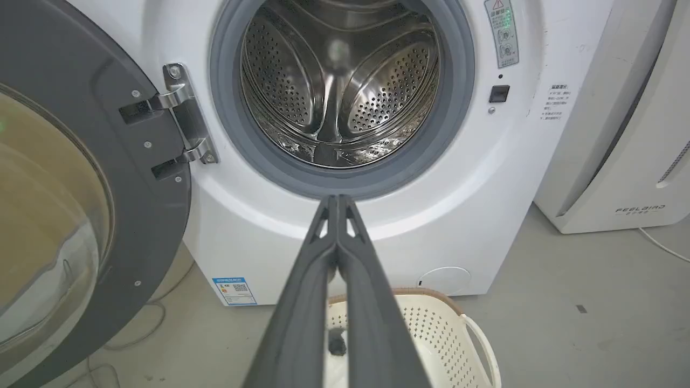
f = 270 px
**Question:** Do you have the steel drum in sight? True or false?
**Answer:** True.

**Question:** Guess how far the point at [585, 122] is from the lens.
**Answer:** About 61.4 centimeters.

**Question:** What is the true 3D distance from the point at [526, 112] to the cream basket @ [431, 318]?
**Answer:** About 38.8 centimeters.

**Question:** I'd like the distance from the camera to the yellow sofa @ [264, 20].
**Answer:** Yellow sofa not found.

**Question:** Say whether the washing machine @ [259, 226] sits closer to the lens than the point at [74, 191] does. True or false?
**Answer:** False.

